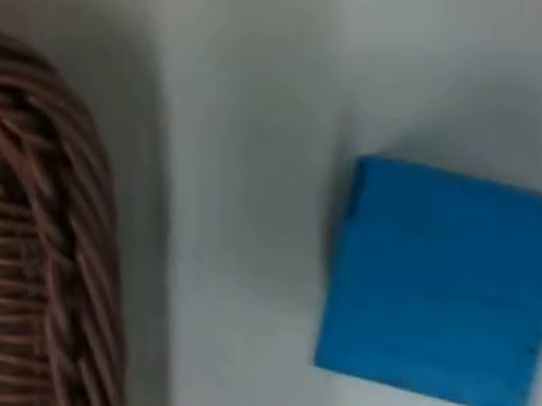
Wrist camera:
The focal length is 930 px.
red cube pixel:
Can't see any red cube.
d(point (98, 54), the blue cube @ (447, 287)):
0.13 meters.
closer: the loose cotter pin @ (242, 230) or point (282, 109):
No loose cotter pin in this image.
